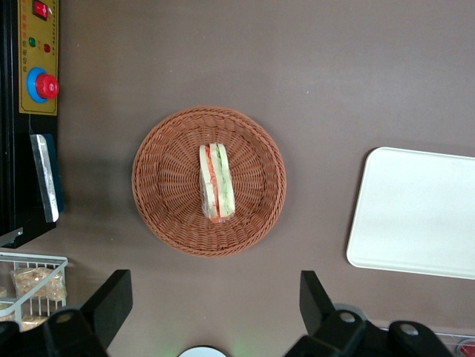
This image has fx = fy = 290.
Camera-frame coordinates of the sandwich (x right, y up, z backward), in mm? (-41, -3, -507)
